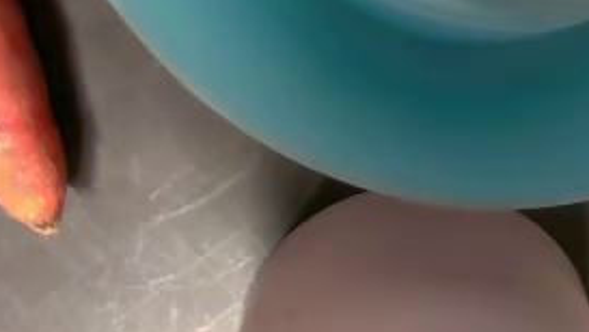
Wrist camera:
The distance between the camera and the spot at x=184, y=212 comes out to 14.9 cm.
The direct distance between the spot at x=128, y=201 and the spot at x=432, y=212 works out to 6.3 cm.
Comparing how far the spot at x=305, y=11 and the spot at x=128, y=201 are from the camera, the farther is the spot at x=128, y=201.
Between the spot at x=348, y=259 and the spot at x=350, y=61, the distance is 3.4 cm.
